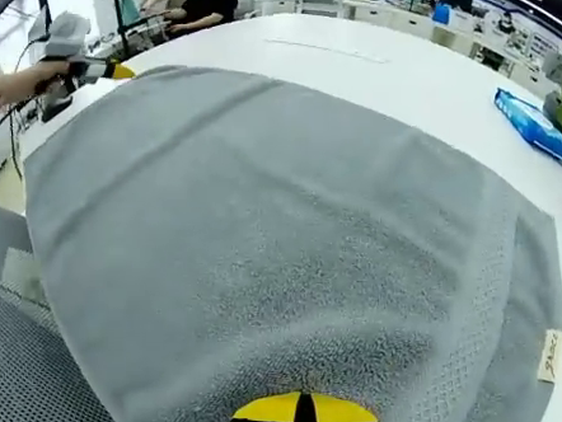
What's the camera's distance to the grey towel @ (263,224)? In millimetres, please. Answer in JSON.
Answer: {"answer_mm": 171}
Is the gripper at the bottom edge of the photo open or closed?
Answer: It appears closed.
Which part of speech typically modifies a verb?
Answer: An adverb.
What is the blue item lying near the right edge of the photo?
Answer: It is a blue and white plastic packet, resembling a pack of wipes.
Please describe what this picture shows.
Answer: A grey towel is spread out on a white table in a workspace, with a blue packet to the right, a yellow-tipped device held by a hand at the upper left, and part of a yellow gripper at the bottom edge.
